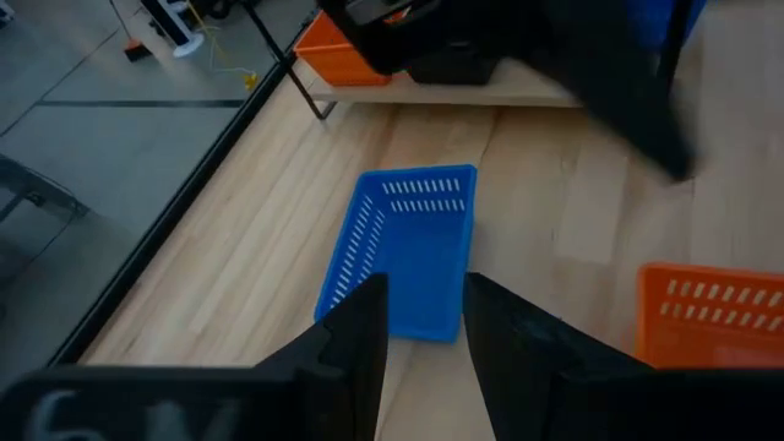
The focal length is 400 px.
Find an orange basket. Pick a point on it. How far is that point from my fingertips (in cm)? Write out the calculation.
Where the fingertips would meet: at (431, 293), depth ≈ 11.0 cm
Orange basket: at (325, 49), depth ≈ 44.3 cm
Ahead = object depth - fingertip depth = 44.3 - 11.0 = 33.3 cm
Right of the fingertips ≈ -8.8 cm
Down from the fingertips ≈ -21.5 cm
Total distance = √(ahead² + right² + down²) = √(33.3² + (-8.8)² + (-21.5)²) = 40.6 cm
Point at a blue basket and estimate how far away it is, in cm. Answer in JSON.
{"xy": [404, 239], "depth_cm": 39.3}
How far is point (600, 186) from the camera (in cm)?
35.6
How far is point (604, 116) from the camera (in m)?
0.091
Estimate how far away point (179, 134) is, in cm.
250.7
